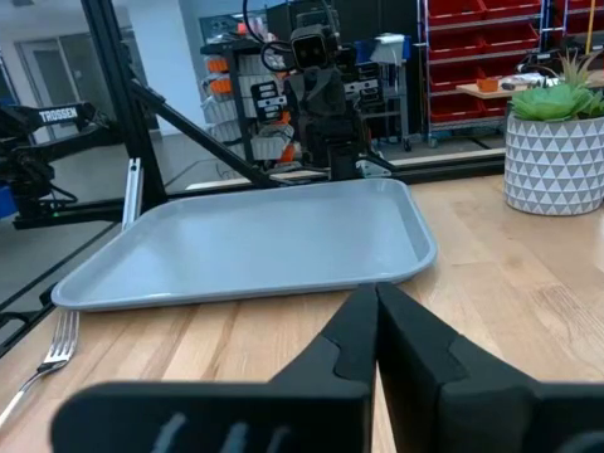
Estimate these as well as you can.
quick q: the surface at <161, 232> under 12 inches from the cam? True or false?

False.

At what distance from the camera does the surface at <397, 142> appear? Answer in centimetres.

414.6 centimetres.

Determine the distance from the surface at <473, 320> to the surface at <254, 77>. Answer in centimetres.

264.6 centimetres.

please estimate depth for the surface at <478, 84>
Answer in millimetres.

2508 millimetres.

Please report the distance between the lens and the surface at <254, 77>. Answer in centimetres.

272.9 centimetres.

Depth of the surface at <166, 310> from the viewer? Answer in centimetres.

44.9 centimetres.

